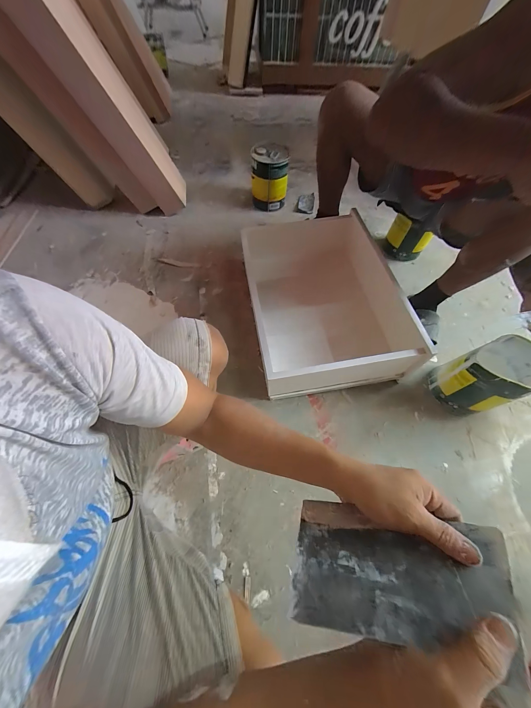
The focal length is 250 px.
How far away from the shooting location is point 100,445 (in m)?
0.286

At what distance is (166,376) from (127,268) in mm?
873

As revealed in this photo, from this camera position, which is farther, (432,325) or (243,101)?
(243,101)

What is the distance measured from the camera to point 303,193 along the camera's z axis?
1262 mm

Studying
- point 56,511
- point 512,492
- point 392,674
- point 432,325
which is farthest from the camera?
point 432,325

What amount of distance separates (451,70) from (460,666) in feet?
2.532

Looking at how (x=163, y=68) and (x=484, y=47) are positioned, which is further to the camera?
(x=163, y=68)

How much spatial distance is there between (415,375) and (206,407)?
0.720 m

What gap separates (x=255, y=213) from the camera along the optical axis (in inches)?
47.50

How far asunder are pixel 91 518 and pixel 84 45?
1136mm

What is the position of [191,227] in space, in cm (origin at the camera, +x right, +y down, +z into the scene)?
(-32.0, -54.7, 106.5)

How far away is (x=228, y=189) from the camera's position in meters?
1.228

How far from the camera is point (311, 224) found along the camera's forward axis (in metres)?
0.863

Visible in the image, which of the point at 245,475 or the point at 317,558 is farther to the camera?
the point at 245,475

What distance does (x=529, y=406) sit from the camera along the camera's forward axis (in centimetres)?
75.1

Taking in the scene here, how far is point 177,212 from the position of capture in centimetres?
109.9

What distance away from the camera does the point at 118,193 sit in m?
1.028

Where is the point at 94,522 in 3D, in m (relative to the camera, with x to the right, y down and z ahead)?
(-0.200, 0.196, 0.286)

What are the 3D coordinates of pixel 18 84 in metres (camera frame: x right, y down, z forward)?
(-0.733, -0.799, 0.728)

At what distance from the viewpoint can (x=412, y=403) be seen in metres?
0.755

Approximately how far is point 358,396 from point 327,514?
0.531 m

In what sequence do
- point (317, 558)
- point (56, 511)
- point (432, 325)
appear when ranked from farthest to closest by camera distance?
point (432, 325) → point (317, 558) → point (56, 511)

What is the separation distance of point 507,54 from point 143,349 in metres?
0.758
